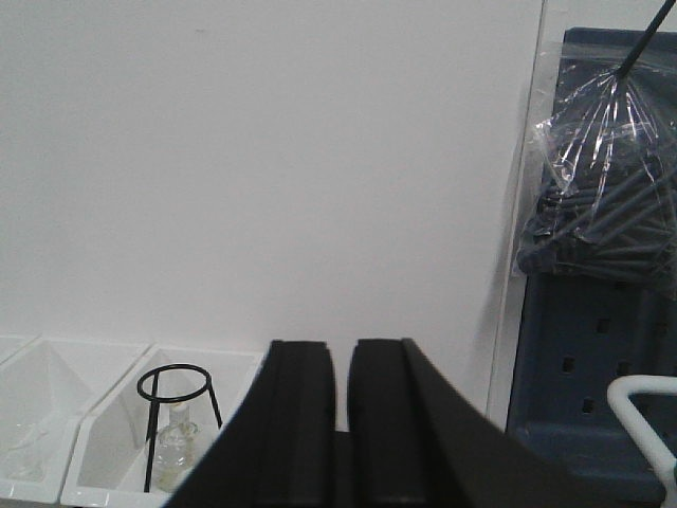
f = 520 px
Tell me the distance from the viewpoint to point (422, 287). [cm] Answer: Roughly 69.0 cm from the viewpoint.
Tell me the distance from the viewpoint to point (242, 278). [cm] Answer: Roughly 70.1 cm from the viewpoint.
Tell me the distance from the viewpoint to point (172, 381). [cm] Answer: Roughly 63.7 cm from the viewpoint.
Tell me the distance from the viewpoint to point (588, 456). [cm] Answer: Roughly 63.6 cm from the viewpoint.
